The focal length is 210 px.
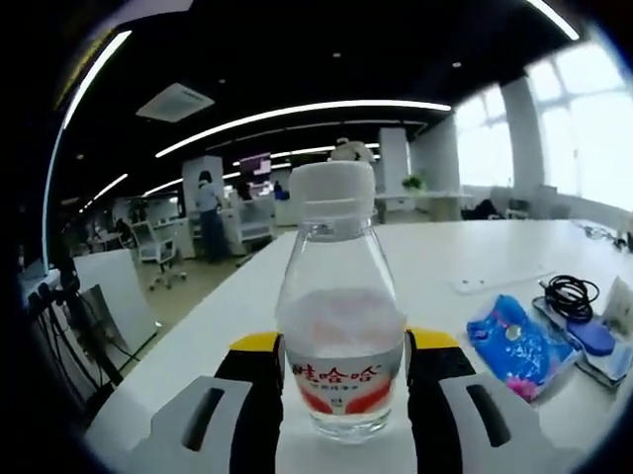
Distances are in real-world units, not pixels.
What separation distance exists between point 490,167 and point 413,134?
3.279 metres

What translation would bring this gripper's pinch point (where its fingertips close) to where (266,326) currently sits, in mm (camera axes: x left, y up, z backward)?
(95, -62, -131)

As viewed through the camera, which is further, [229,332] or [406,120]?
[406,120]

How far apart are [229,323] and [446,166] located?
5013mm

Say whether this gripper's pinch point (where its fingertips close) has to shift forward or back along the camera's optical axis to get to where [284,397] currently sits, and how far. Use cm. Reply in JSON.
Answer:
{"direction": "forward", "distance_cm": 2.2}

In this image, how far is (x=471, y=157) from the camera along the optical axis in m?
3.170

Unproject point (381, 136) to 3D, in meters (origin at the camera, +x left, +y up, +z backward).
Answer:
(-1.134, 2.835, -5.002)

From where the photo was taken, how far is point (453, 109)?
129.43 inches

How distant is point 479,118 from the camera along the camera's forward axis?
2612 mm

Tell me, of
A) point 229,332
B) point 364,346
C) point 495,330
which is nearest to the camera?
point 364,346

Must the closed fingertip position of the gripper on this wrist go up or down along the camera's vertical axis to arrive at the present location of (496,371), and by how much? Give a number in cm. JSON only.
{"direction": "down", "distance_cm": 7.2}

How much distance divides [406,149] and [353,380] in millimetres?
5889

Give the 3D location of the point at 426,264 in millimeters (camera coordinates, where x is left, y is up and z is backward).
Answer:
(-188, -45, -420)

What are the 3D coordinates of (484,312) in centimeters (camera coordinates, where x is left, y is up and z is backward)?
(-20.2, -9.6, -22.9)

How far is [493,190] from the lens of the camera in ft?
7.490

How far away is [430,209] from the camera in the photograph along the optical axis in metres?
3.394

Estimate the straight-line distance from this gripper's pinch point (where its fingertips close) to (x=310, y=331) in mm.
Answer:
57

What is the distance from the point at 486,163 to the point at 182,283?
5001 millimetres

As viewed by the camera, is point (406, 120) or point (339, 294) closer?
point (339, 294)

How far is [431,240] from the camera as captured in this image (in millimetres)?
592

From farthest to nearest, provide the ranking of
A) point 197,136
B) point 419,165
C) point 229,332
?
point 419,165, point 197,136, point 229,332

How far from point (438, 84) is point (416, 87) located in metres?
0.451

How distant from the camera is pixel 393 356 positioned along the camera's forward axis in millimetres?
73

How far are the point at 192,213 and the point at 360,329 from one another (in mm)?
3899

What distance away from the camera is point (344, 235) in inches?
2.83

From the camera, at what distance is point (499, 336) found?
164 millimetres

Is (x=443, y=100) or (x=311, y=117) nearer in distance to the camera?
(x=443, y=100)
